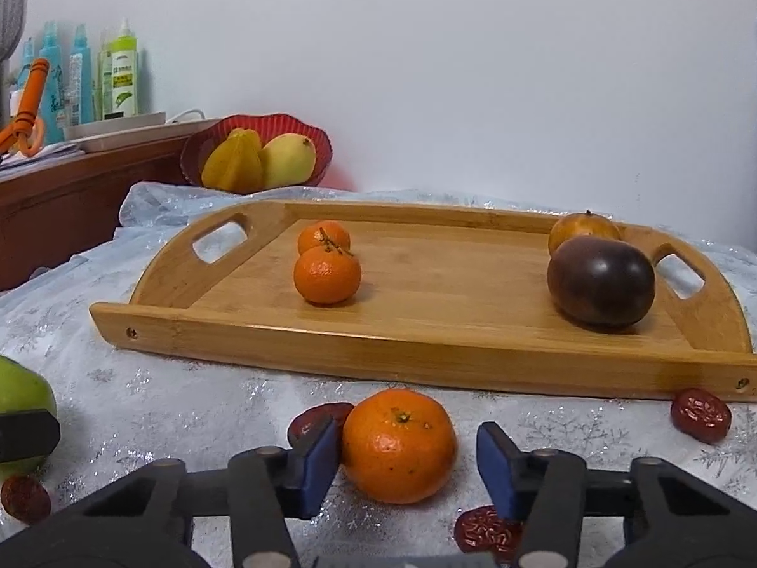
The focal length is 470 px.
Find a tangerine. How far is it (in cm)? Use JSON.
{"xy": [400, 446], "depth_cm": 15.1}
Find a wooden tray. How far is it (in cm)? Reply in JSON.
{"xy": [453, 306], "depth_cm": 27.8}
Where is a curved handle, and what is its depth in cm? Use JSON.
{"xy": [178, 277], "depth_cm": 27.5}
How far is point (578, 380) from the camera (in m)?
0.203
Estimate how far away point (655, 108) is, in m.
0.607
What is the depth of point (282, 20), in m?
0.667
